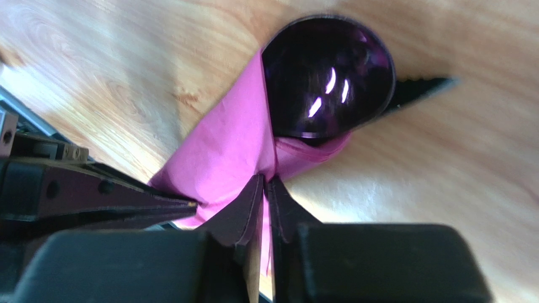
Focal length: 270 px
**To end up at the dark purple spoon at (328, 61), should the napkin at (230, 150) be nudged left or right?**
right

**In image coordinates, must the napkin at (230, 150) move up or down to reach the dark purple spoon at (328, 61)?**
up

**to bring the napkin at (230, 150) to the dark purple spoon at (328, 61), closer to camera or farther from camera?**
closer

